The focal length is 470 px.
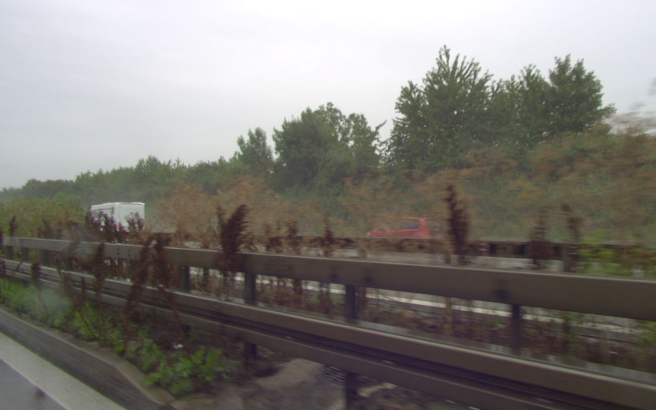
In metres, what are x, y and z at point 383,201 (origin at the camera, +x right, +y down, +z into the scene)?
(0.61, -0.04, 5.10)

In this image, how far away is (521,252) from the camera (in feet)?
13.4

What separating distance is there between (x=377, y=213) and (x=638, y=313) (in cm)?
330

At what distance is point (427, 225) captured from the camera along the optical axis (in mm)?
4537

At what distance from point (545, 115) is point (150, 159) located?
65630 millimetres

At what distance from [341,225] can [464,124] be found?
31.9m

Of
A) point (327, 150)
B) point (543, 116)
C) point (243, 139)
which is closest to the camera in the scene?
point (543, 116)

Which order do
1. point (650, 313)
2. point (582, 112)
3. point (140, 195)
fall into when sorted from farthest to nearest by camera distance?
point (140, 195) → point (582, 112) → point (650, 313)

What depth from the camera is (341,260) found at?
5.29 metres

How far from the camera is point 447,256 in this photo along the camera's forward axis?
15.3 feet

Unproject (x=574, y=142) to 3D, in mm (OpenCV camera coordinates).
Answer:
(15475, -3840, 28639)

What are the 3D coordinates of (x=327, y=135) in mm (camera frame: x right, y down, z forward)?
(11, -6456, 45342)

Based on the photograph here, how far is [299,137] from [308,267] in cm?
4024

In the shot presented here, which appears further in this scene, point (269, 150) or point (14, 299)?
point (269, 150)

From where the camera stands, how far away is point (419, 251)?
499 cm

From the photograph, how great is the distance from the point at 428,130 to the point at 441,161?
2.66 m

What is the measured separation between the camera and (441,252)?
15.4 ft

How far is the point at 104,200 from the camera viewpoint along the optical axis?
8290 centimetres

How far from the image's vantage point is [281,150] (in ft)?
145

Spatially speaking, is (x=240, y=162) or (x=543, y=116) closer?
(x=543, y=116)

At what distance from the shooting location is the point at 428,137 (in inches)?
1375

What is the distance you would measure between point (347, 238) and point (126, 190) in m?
77.9

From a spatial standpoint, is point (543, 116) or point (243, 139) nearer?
point (543, 116)
